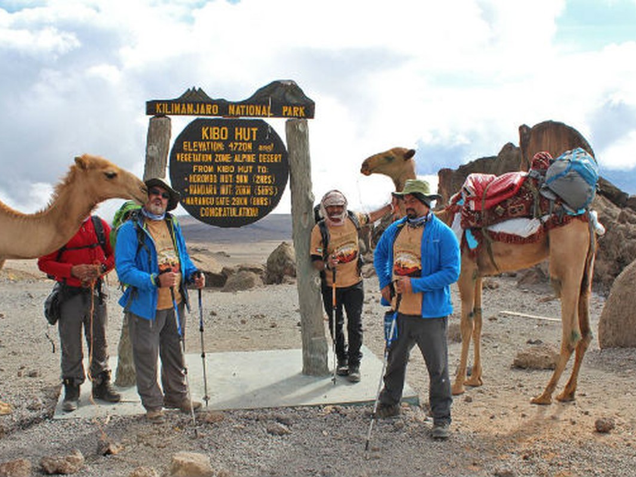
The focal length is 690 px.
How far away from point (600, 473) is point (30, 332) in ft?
30.3

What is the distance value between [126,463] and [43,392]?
2620 mm

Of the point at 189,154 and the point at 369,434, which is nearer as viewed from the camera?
the point at 369,434

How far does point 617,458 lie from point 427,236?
94.4 inches

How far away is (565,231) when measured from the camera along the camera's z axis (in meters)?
7.17

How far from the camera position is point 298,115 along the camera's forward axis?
24.3 ft

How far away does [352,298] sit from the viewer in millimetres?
7302

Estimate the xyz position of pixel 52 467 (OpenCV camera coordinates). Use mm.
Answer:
(-2024, 1744, 5203)

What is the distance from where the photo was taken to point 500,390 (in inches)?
305

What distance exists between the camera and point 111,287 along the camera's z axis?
18.0 m

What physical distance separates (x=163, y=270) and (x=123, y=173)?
0.95m

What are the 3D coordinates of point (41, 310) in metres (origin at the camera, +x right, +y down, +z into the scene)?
(-5.50, 1.44, 13.58)

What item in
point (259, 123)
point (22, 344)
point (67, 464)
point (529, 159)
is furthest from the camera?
point (529, 159)

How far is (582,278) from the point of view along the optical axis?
729 centimetres

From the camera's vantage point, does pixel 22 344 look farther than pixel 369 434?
Yes

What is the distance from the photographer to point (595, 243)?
24.1ft

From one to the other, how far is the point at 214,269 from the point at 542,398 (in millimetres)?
12812

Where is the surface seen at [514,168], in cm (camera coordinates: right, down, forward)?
(623, -223, 2192)

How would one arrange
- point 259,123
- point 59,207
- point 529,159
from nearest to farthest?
point 59,207, point 259,123, point 529,159

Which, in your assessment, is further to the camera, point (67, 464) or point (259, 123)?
point (259, 123)

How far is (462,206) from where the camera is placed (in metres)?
7.70

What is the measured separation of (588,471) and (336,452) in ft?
6.56

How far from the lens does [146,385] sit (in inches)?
235
